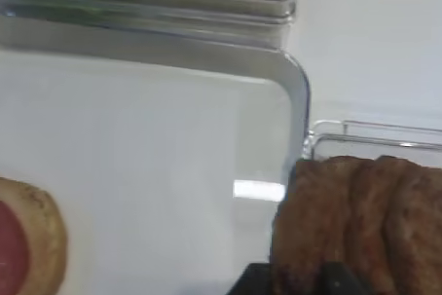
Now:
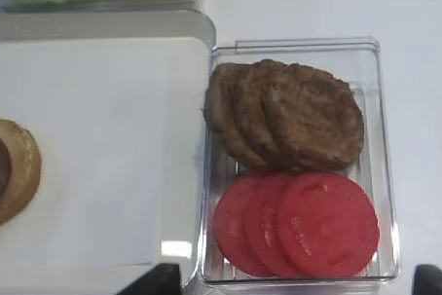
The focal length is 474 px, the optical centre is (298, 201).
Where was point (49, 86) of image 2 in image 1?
[75, 129]
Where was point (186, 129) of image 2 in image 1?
[259, 218]
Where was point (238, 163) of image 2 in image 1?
hidden
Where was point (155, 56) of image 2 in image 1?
[221, 103]
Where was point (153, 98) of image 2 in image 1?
[217, 166]
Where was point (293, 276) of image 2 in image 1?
out of view
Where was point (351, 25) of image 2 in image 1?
out of view
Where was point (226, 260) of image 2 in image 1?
out of view
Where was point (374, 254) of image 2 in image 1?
out of view
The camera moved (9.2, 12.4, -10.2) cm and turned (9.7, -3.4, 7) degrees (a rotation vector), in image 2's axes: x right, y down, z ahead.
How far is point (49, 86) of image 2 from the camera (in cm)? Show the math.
Same point in image 1: (75, 129)
Lens distortion: small
Without the rotation = (75, 129) rotated by (-9.7, 3.4, -7) degrees = (108, 235)
Disparity in y = 235 - 86 = 149 px
Pixels from centre = 235 - 201 = 34 px
Depth = (focal length × move down - pixels from centre × move ahead) / disparity = (474 × 12.4 - 34 × (-10.2)) / 149 = (5877.6 - (-346.8)) / 149 = 6224.4 / 149 = 41.8 cm
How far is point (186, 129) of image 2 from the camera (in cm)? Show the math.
Same point in image 1: (259, 218)
Lens distortion: small
Without the rotation = (259, 218) rotated by (-9.7, 3.4, -7) degrees = (294, 302)
Disparity in y = 302 - 129 = 173 px
Pixels from centre = 302 - 201 = 101 px
Depth = (focal length × move down - pixels from centre × move ahead) / disparity = (474 × 12.4 - 101 × (-10.2)) / 173 = (5877.6 - (-1030.2)) / 173 = 6907.8 / 173 = 39.9 cm
